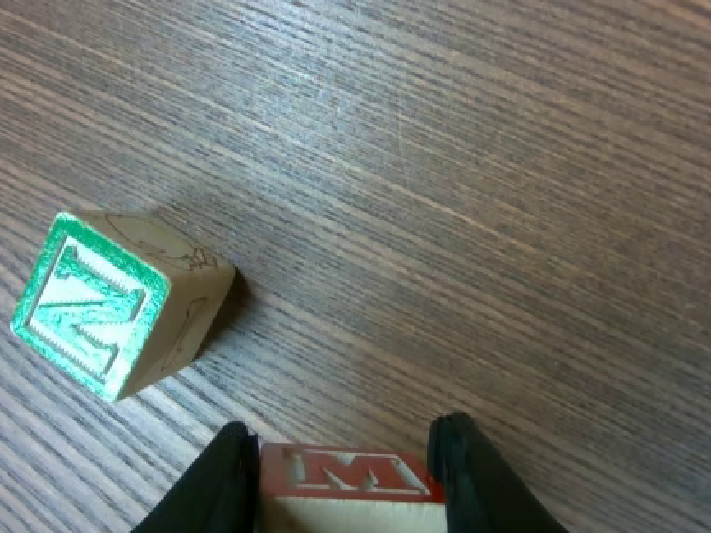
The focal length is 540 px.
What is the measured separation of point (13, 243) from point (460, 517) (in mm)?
136

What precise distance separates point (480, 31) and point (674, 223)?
5.7 centimetres

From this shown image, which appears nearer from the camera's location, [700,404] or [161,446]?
[700,404]

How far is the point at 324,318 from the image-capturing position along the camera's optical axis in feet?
0.414

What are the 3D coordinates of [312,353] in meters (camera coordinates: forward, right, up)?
(0.127, -0.010, -0.021)

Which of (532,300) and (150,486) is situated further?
(150,486)

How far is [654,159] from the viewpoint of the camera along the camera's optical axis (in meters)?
0.109

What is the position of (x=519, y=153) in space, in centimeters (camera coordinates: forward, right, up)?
(11.4, 3.5, 2.4)

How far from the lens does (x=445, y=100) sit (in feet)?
0.384

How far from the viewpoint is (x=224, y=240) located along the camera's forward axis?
0.428 feet

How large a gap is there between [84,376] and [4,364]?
6.0 centimetres

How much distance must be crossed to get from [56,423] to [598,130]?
0.155 meters

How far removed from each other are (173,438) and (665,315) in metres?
0.120

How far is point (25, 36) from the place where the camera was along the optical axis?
138 mm

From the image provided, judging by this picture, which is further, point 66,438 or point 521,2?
point 66,438

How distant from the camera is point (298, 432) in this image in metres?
0.130

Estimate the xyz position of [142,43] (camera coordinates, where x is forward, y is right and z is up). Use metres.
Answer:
(0.131, -0.054, 0.056)

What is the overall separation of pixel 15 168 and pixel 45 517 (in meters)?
0.098

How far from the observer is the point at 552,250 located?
0.375ft

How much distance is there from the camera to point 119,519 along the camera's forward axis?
0.469 feet

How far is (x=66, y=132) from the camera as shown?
0.452 feet
